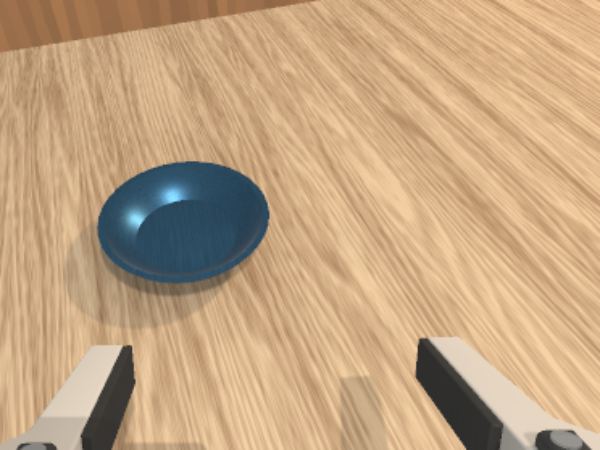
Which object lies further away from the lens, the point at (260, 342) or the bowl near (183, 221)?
I think the bowl near (183, 221).

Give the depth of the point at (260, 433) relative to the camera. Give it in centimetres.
It's roughly 16 centimetres from the lens.

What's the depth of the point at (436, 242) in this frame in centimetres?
Close to 23 centimetres.

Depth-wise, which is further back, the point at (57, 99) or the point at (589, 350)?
The point at (57, 99) is the more distant one.

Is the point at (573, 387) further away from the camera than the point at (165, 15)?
Nope.

